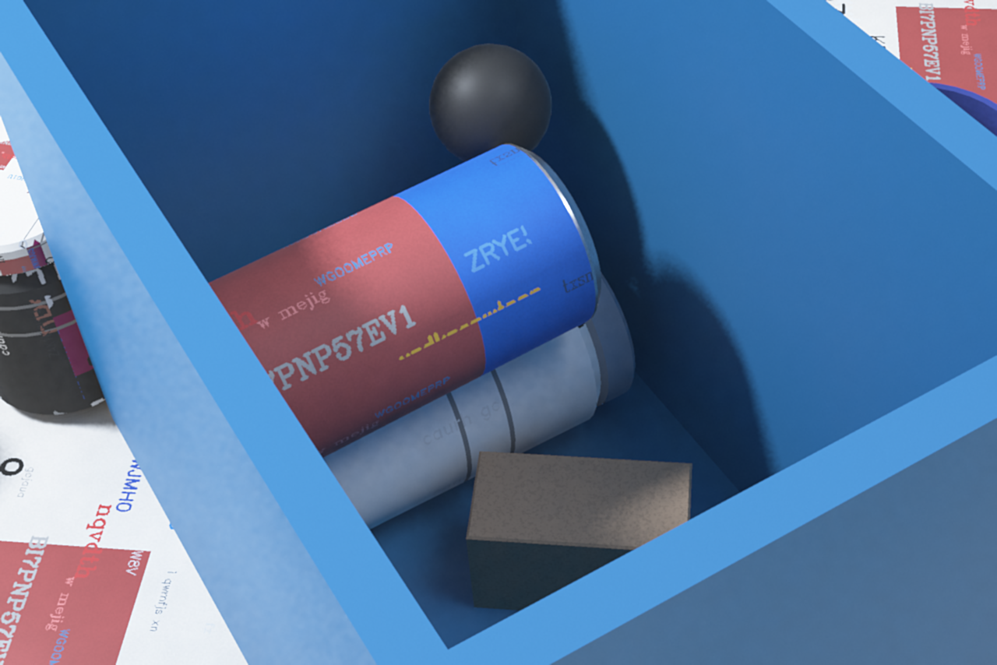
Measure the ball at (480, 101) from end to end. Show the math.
True span ≈ 4.2 cm
Edge pixels: (429, 110), (549, 91)
Span in pixels = √((549 − 429)² + (110 − 91)²) = 121 px
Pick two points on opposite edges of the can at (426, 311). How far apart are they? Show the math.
True span ≈ 6.4 cm
Edge pixels: (372, 205), (464, 384)
Span in pixels = √((464 − 372)² + (384 − 205)²) = 201 px
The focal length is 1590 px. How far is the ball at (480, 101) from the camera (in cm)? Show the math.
Depth = focal length × true span / span in pixels = 1590 × 4.2 / 121 = 55.2 cm
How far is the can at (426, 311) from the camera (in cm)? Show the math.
Depth = focal length × true span / span in pixels = 1590 × 6.4 / 201 = 50.6 cm
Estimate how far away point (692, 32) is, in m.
0.48
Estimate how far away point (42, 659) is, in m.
0.56
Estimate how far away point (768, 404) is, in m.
0.54
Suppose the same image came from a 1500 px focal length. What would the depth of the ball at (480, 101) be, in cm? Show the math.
Depth = focal length × true span / span in pixels = 1500 × 4.2 / 121 = 52.1 cm
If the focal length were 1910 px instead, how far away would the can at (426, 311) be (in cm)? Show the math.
Depth = focal length × true span / span in pixels = 1910 × 6.4 / 201 = 60.8 cm
